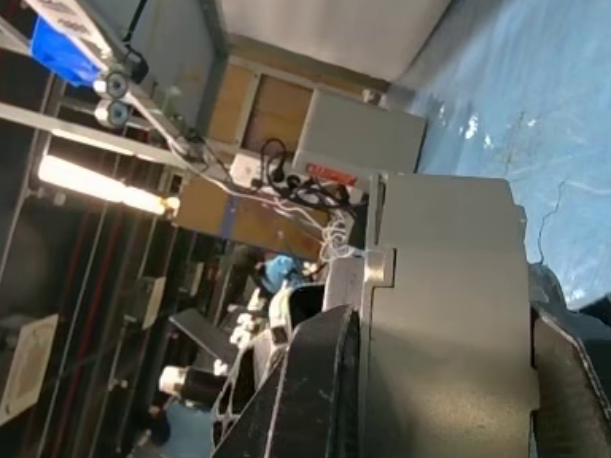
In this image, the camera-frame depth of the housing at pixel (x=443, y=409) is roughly 3 inches.
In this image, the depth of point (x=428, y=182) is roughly 4 inches.
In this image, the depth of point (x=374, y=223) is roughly 4 inches.
